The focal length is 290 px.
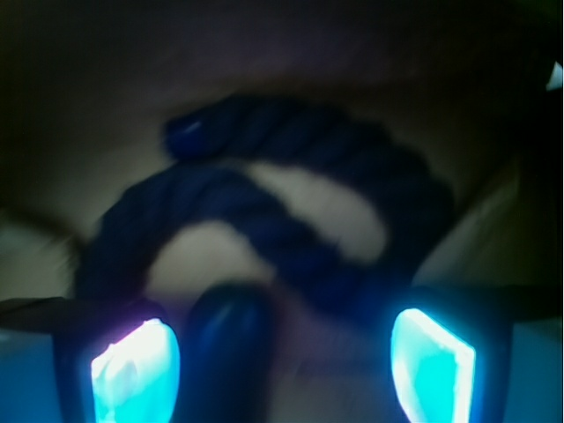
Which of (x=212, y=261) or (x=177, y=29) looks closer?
(x=177, y=29)

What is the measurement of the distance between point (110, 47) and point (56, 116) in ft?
0.104

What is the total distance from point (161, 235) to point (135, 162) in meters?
0.025

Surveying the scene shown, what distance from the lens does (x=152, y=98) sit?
3.20 inches

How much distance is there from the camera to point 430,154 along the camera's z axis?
0.243 feet

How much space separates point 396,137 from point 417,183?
14 millimetres

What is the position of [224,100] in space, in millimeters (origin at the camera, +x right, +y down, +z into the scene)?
(-12, -32, 79)

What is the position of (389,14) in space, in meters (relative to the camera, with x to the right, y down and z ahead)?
(0.027, -0.046, 0.062)

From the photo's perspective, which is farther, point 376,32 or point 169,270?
point 169,270

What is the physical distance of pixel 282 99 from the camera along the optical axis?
0.075 metres

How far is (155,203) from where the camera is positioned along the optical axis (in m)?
0.079

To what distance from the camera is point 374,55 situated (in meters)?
0.069

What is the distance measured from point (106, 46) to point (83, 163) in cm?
4.0

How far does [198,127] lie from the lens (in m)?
0.079

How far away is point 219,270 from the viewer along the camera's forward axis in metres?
0.091

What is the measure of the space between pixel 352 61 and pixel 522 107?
0.155 feet

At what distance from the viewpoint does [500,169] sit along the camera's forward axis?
74mm

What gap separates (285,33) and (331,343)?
85 millimetres

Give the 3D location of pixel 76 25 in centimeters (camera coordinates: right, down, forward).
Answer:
(-4.7, -4.7, 6.6)

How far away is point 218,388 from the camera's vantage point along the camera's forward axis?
3.42 inches

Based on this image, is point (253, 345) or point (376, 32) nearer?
point (376, 32)
